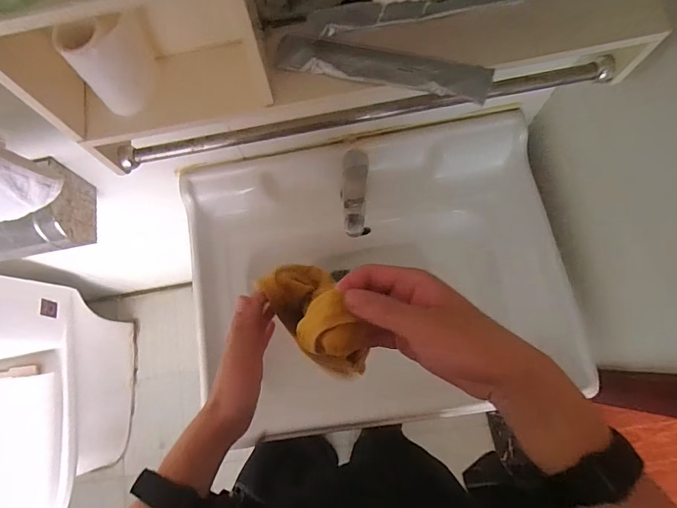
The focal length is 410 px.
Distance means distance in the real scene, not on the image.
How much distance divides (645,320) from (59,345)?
1.211m

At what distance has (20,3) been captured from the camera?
279 millimetres

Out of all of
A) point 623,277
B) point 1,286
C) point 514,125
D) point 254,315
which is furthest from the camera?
point 1,286

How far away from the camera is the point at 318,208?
77.0 centimetres

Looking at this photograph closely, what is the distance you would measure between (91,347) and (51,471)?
0.344 m

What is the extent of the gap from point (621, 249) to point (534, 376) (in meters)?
0.423

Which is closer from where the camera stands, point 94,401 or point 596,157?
point 596,157

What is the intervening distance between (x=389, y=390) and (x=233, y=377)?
0.333 m

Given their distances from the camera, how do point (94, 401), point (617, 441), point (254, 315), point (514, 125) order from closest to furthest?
1. point (617, 441)
2. point (254, 315)
3. point (514, 125)
4. point (94, 401)

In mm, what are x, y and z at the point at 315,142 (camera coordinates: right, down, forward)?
(-41, -191, 700)

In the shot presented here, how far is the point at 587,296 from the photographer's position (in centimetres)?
67.6

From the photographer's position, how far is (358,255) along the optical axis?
0.788 metres

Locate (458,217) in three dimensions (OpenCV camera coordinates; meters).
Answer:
(0.212, -0.065, 0.755)

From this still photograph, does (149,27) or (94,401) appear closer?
(149,27)

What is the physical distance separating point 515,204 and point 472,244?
0.096m

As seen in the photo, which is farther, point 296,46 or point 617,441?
point 296,46

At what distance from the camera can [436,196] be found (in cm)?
75.9

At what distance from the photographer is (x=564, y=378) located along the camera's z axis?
298 mm

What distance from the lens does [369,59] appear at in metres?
0.421

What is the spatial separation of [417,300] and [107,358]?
1237 mm

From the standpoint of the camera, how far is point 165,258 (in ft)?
4.936

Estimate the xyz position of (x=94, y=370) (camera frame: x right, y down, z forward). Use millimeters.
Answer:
(-729, 348, 1162)

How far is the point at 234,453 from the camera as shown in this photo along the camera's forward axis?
27.56 inches
